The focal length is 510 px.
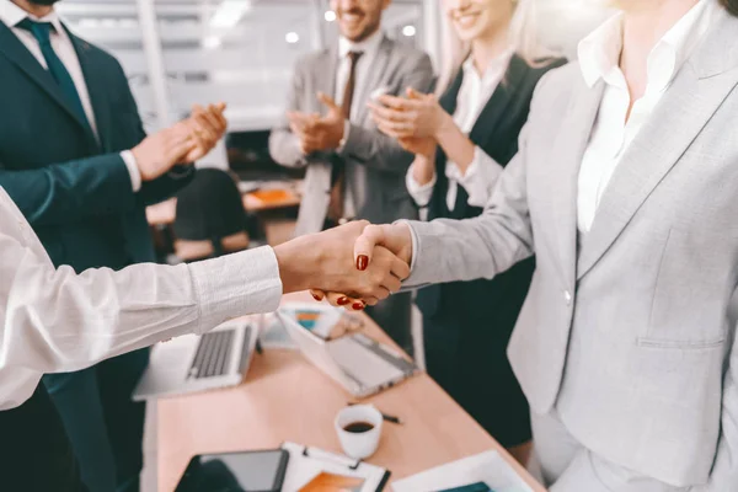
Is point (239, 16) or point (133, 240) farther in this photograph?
point (239, 16)

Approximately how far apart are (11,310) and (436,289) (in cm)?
125

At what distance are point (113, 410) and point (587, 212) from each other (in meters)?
1.58

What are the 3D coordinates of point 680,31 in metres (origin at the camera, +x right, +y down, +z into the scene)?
(0.52, -0.36, 0.86)

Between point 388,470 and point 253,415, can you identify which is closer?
point 388,470

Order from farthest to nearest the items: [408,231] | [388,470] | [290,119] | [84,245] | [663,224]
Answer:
1. [290,119]
2. [84,245]
3. [408,231]
4. [388,470]
5. [663,224]

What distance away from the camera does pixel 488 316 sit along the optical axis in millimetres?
1685

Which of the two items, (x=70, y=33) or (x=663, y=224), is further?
(x=70, y=33)

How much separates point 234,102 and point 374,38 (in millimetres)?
3716

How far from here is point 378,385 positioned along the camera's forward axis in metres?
1.31

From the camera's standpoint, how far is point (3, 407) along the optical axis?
79 cm

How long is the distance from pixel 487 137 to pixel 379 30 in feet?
3.43

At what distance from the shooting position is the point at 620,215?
874mm

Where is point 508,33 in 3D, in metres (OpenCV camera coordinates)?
(0.45, -0.68, 1.65)

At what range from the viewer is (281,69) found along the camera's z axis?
584 cm

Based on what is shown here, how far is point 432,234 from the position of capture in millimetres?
1220

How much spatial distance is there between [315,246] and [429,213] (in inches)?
30.2

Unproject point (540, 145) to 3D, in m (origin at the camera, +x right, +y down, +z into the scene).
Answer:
(0.37, -0.22, 1.12)

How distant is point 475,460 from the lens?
104 centimetres

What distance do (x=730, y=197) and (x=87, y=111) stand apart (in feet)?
5.29

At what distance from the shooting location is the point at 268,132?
4430 millimetres

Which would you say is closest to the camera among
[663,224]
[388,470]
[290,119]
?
[663,224]

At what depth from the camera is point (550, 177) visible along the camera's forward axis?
105cm
